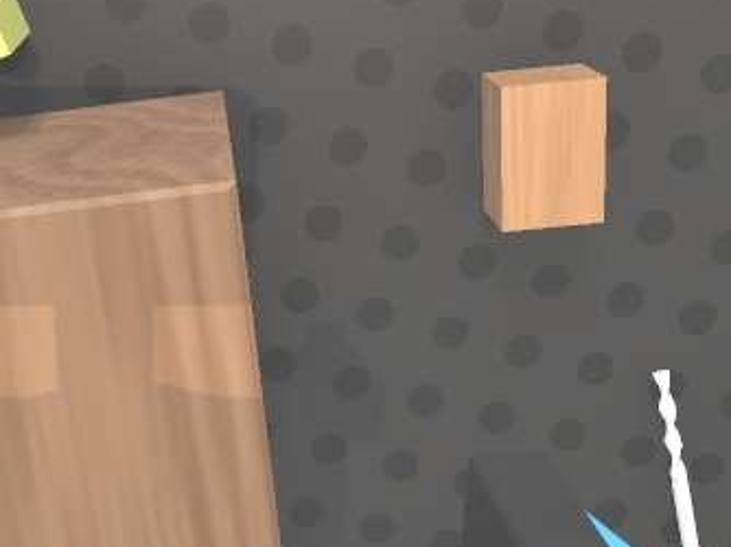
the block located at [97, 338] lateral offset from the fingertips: 1.2 cm left.
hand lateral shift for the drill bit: 13.0 cm right.
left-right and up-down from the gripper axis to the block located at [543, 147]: 8.2 cm right, 1.5 cm up.
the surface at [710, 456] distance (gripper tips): 20.5 cm.
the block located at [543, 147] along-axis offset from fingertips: 11.6 cm.
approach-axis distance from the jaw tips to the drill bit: 13.1 cm.
